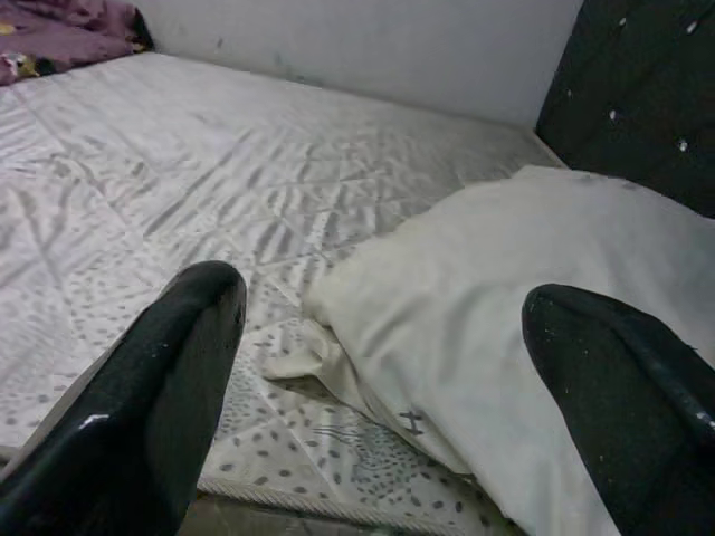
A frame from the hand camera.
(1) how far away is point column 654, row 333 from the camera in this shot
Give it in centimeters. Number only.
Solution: 7.2
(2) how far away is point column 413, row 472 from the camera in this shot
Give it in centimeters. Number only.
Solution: 35.6
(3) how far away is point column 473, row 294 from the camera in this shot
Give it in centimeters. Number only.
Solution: 34.1
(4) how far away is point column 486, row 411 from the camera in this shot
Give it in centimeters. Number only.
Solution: 29.5
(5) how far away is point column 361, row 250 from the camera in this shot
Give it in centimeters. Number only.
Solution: 42.2
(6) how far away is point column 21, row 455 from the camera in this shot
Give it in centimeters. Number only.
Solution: 5.4
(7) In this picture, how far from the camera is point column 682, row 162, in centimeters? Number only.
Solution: 77.7
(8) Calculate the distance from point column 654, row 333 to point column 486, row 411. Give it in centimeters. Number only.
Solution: 24.1
